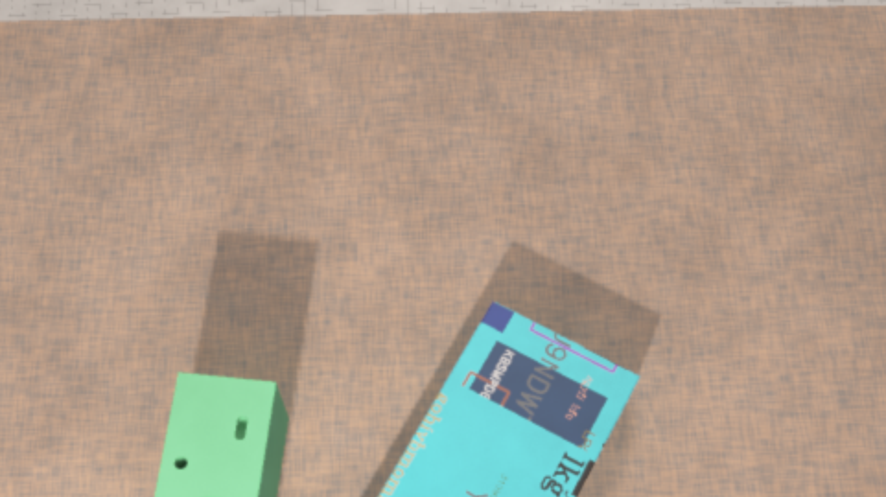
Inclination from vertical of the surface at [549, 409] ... 90 deg
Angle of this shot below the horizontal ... 65 deg
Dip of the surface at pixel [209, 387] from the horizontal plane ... 0 deg
